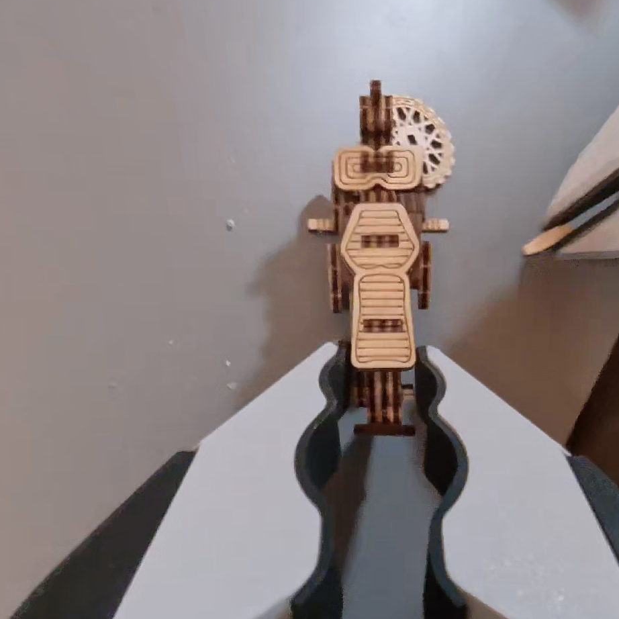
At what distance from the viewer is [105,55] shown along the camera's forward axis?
0.17 meters

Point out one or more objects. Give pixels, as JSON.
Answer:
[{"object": "loose wooden gear wheel", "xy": [421, 144]}]

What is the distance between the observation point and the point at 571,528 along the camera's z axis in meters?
0.07

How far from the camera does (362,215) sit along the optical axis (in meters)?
0.14

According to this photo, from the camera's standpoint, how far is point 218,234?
0.535ft

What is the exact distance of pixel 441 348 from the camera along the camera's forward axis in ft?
0.58

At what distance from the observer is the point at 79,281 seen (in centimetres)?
14.7

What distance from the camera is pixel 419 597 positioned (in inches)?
5.79
